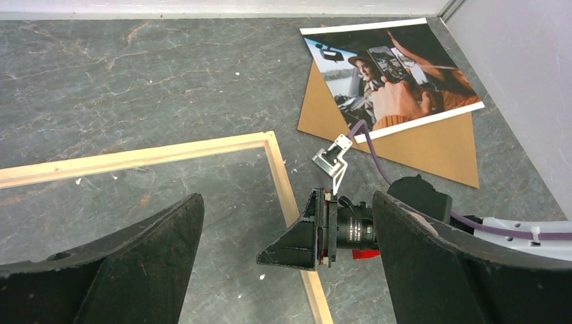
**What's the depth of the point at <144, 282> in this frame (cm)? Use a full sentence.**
The depth of the point at <144, 282> is 8.8 cm.

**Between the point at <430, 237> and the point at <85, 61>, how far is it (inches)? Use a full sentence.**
Between the point at <85, 61> and the point at <430, 237>, the distance is 23.8 in.

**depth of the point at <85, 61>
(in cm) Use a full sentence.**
The point at <85, 61> has a depth from the camera of 49.9 cm.

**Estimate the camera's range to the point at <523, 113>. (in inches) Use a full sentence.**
The estimated depth of the point at <523, 113> from the camera is 28.4 in.

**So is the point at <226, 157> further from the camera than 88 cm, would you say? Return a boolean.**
false

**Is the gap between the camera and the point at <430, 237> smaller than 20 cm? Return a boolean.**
true

